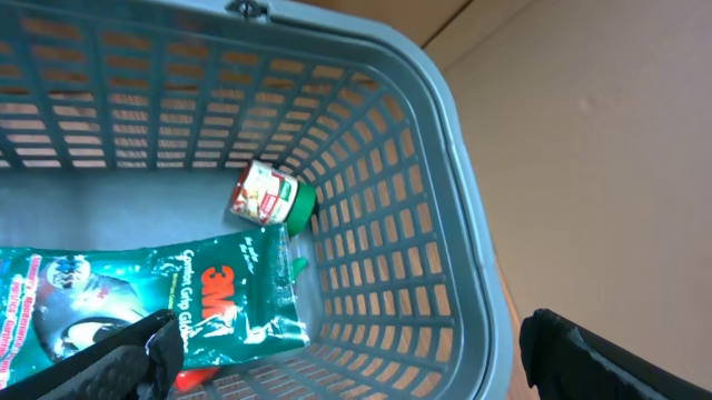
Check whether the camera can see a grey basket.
Yes.
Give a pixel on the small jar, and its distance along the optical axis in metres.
(270, 199), 0.391 m
